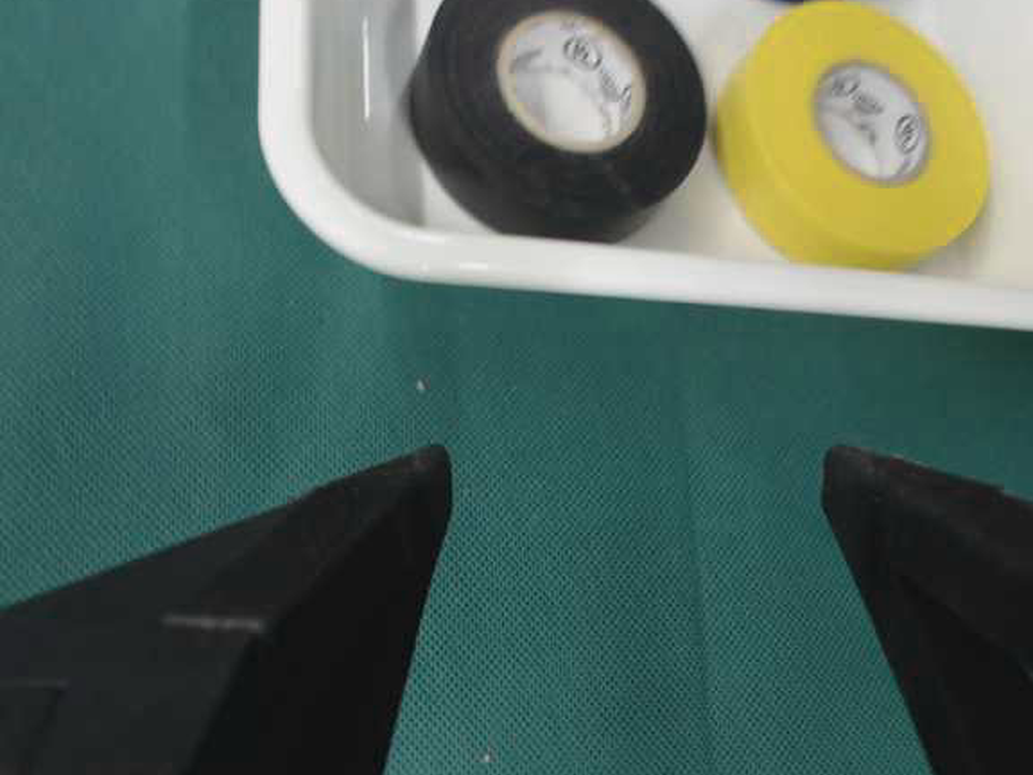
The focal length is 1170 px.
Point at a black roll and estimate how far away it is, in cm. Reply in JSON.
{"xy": [467, 121], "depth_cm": 26.5}
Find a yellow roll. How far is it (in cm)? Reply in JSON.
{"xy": [772, 151], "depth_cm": 29.3}
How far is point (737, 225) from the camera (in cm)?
30.6
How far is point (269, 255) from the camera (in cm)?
26.2
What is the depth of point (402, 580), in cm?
13.1
